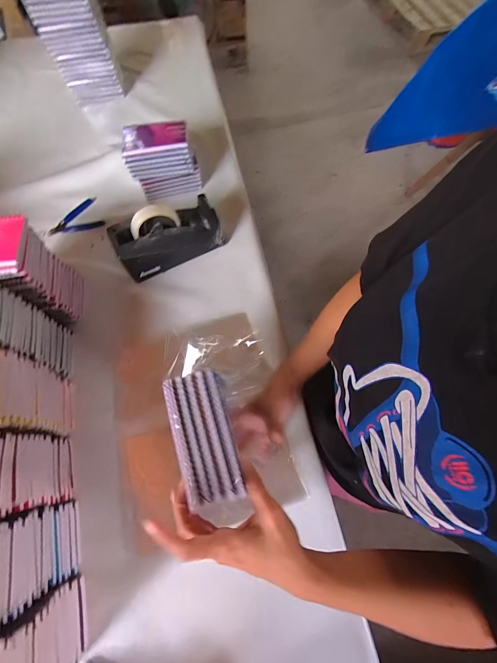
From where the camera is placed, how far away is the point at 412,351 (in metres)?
0.232

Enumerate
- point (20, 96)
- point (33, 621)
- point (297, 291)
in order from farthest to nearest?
1. point (297, 291)
2. point (20, 96)
3. point (33, 621)

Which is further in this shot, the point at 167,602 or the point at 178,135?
the point at 178,135

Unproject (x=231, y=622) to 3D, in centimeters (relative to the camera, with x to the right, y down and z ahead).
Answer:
(-2.4, 41.4, 40.8)

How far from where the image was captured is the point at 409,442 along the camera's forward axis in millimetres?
234

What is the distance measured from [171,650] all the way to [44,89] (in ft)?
3.933

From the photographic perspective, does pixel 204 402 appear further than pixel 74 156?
No

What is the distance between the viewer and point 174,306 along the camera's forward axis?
55.5 centimetres

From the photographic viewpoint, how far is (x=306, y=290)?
146.2 centimetres

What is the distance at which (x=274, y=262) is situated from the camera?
1.508 meters

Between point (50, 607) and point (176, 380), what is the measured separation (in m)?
0.312

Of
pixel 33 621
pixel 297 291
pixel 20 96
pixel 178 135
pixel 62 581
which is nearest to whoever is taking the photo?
pixel 33 621

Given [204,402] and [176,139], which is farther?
[176,139]

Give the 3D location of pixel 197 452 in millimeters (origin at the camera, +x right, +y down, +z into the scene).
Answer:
(-52, 123, 291)

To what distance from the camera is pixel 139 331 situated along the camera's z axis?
1.734 feet

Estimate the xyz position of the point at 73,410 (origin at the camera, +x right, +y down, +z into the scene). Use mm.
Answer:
(-296, 134, 484)

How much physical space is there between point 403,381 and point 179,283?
1.491 ft

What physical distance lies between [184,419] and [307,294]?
48.89 inches

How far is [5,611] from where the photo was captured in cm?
29.0

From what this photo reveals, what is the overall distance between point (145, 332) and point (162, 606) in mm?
405

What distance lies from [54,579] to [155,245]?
1.644 feet

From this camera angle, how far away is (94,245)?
618 millimetres

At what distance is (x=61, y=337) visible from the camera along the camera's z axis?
509 millimetres
